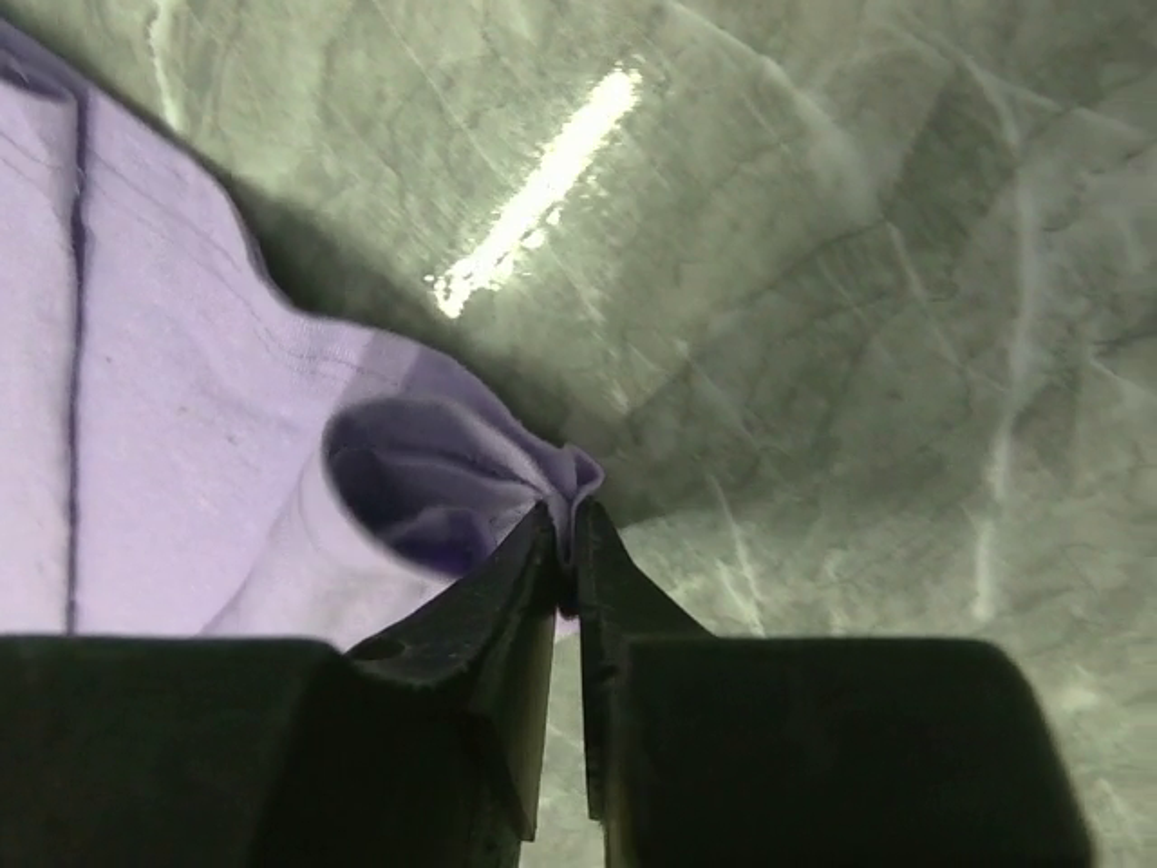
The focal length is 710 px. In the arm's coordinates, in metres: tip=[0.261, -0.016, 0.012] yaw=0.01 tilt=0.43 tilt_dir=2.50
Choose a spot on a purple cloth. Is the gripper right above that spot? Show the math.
Purple cloth: at (230, 462)
Spot straight below the gripper: (572, 508)
Offset right in the picture: about -0.094 m
Offset up in the picture: about -0.010 m, ignoring height (the point only appears above the landing spot because of the viewpoint)
Picture right, in the arm's axes = (cos(yaw), sin(yaw)) = (cos(0.01), sin(0.01)) = (1.000, 0.010)
Picture up, in the arm's axes = (-sin(yaw), cos(yaw)) = (-0.010, 1.000)
Move = offset right * picture right + offset up * picture up = -0.094 * (1.000, 0.010) + (-0.010) * (-0.010, 1.000) = (-0.094, -0.011) m
Goal = tip + move = (0.261, -0.016) + (-0.094, -0.011) = (0.167, -0.027) m
Length of the move = sqrt((-0.094)^2 + (-0.011)^2) = 0.095 m
Lined up (within 0.02 m)? 0.095 >= 0.02, so no
